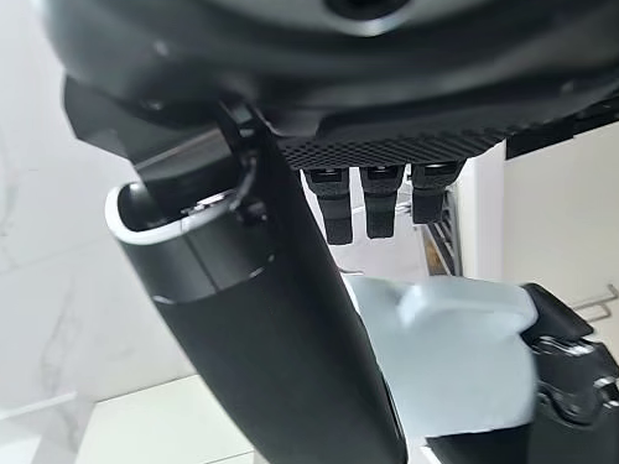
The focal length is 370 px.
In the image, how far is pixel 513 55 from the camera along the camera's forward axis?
0.148 feet

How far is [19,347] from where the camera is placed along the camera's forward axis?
105.4 cm

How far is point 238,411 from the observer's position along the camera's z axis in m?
0.074

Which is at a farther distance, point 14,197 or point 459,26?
point 14,197

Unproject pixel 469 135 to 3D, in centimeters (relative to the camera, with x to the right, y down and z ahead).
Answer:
(3.1, -1.9, 7.2)

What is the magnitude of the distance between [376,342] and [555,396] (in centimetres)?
8.4

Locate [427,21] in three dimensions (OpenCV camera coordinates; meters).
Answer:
(0.014, -0.024, 0.044)

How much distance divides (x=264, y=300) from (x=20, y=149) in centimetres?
95.2

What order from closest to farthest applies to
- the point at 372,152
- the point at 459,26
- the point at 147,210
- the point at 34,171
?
the point at 459,26 < the point at 147,210 < the point at 372,152 < the point at 34,171

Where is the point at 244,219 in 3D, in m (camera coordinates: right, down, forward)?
(-0.010, -0.002, 0.061)

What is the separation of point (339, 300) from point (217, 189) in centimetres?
3.3

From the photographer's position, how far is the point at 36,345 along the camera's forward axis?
3.467ft

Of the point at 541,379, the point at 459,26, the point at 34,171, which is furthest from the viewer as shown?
the point at 34,171

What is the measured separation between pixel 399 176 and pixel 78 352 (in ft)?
3.994

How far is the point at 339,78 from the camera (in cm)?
4.8

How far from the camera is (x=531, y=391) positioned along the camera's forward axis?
0.163 meters

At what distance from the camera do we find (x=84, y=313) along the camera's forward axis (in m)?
1.011

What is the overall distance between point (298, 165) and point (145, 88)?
0.057 metres

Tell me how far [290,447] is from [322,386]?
19mm

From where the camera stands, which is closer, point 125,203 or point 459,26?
point 459,26

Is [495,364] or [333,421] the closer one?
[333,421]

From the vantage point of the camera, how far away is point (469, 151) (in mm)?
88

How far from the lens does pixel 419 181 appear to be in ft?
0.497
